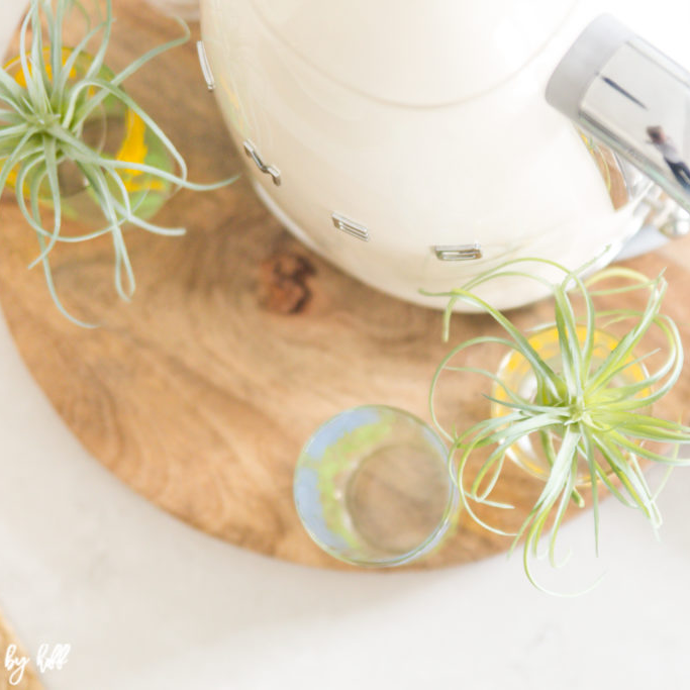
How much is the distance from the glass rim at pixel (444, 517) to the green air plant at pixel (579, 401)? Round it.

I'd say 3 in.

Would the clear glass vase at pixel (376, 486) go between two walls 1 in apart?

Nope.

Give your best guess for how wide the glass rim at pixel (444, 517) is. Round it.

I'd estimate 2 in.

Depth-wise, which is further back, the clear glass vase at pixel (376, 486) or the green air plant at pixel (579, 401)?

The clear glass vase, I'd say.

